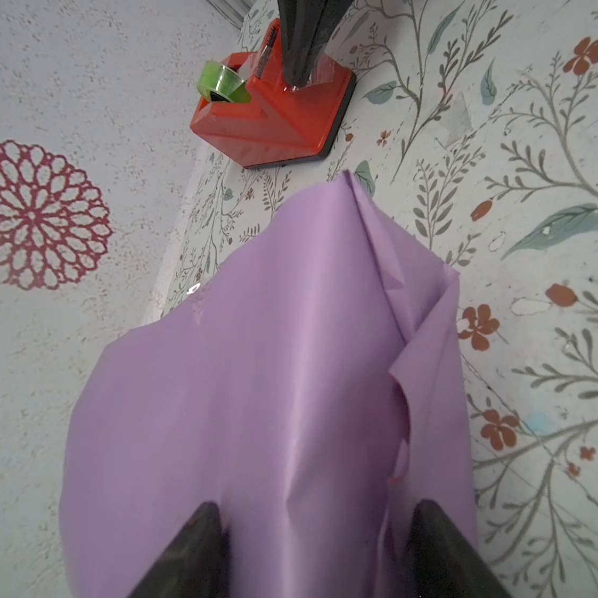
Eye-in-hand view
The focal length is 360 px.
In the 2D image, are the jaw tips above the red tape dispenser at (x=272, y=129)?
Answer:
No
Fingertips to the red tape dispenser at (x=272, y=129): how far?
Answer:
About 247 mm
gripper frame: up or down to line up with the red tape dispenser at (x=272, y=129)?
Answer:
Up
